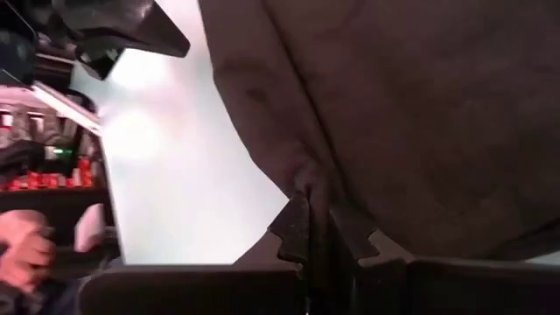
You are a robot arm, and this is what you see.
Query: The point at [420, 172] or the point at [338, 101], farther from camera? Reply in plain English.
Result: The point at [338, 101] is the more distant one.
Query: Say the depth of the point at [56, 99]. A rough figure will do. Reply in plain English.
Result: Maybe 16 in.
Query: Please identify which of the point at [94, 20] and the point at [356, 118] is nearest the camera. Reply in plain English.
Result: The point at [356, 118] is nearer.
Query: Estimate the distance from the camera to the point at [373, 241]. A rough figure will do. Reply in plain English.
Result: The camera is 3 in from the point at [373, 241].
Query: How much distance lies between the point at [356, 118] and the point at [94, 20], point to point? A rough figure will do. Reply in plain English.
Result: It comes to 8 in.
Query: Is the point at [489, 236] at less than 9 in from the camera? Answer yes or no.
Result: yes
